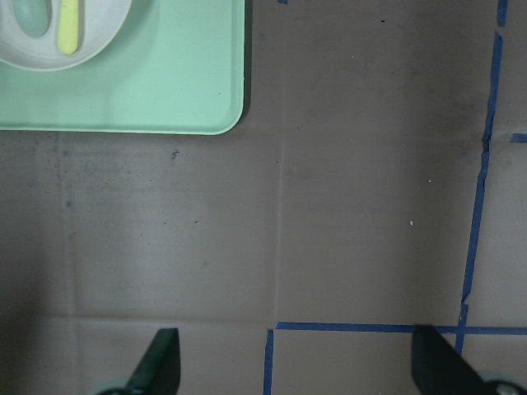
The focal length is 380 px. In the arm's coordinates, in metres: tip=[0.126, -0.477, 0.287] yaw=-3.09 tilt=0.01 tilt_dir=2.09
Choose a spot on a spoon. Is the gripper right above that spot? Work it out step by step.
Spoon: pixel (31, 12)
Spot straight below the gripper: (276, 220)
Error right in the picture ≈ -0.254 m
Error up in the picture ≈ 0.231 m
Picture right, in the arm's axes = (cos(yaw), sin(yaw)) = (cos(-3.09), sin(-3.09)) = (-0.999, -0.052)
Picture up, in the arm's axes = (-sin(yaw), cos(yaw)) = (0.052, -0.999)
Move = error right × picture right + error up × picture up = -0.254 × (-0.999, -0.052) + 0.231 × (0.052, -0.999) = (0.266, -0.218) m
Goal = tip + move = (0.126, -0.477) + (0.266, -0.218) = (0.392, -0.695) m
Distance to move = √(0.266² + (-0.218)²) = 0.344 m
Lined up (within 0.02 m)? 0.344 ≥ 0.02, so no
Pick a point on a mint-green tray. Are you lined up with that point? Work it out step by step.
Mint-green tray: pixel (169, 74)
Spot straight below the gripper: (276, 220)
Error right in the picture ≈ -0.114 m
Error up in the picture ≈ 0.165 m
Picture right, in the arm's axes = (cos(yaw), sin(yaw)) = (cos(-3.09), sin(-3.09)) = (-0.999, -0.052)
Picture up, in the arm's axes = (-sin(yaw), cos(yaw)) = (0.052, -0.999)
Move = error right × picture right + error up × picture up = -0.114 × (-0.999, -0.052) + 0.165 × (0.052, -0.999) = (0.122, -0.159) m
Goal = tip + move = (0.126, -0.477) + (0.122, -0.159) = (0.248, -0.636) m
Distance to move = √(0.122² + (-0.159)²) = 0.200 m
Lined up (within 0.02 m)? 0.200 ≥ 0.02, so no
